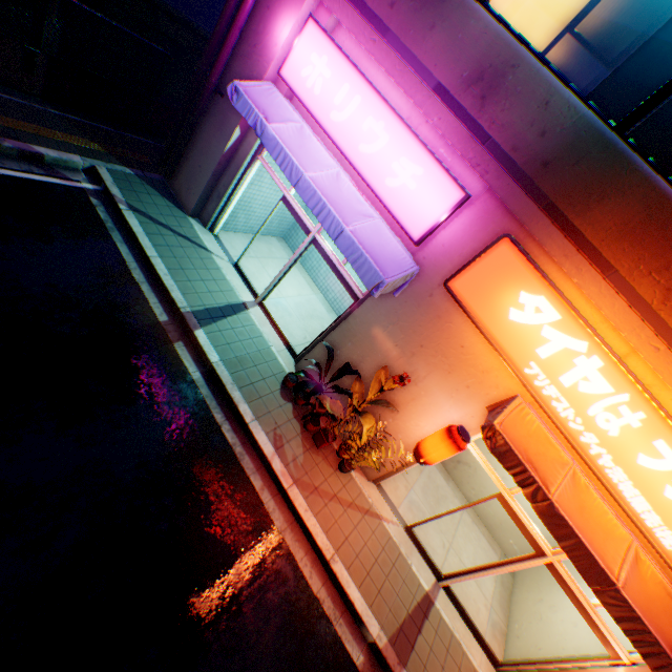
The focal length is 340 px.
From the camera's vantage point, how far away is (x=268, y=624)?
484 centimetres

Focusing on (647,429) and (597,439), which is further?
(597,439)

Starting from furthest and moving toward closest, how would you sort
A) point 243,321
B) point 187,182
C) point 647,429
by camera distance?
point 187,182
point 243,321
point 647,429

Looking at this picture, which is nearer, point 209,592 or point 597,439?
point 209,592

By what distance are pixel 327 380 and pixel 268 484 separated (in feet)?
8.23

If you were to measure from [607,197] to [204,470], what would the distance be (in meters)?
7.04

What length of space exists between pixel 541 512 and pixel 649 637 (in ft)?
6.14

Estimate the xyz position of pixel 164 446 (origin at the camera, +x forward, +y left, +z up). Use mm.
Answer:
(5328, 2722, -1757)

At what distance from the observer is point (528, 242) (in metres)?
5.13

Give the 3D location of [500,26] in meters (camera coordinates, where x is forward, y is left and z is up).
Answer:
(4.64, -2.27, 4.27)

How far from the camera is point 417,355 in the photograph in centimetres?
639

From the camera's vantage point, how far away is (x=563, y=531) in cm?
475

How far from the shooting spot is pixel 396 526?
23.8 ft

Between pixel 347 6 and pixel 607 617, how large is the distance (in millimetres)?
12112

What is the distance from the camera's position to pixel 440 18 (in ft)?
16.4

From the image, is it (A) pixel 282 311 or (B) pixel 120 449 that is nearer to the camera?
(B) pixel 120 449

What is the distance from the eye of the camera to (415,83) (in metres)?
5.35

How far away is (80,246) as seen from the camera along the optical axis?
254 inches

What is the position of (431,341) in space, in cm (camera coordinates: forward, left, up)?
(620, -175, -11)

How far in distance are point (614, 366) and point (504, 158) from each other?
11.0ft

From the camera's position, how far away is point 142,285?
6.85 metres

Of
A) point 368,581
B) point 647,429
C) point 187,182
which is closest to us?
point 647,429

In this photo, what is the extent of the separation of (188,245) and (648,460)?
950 centimetres
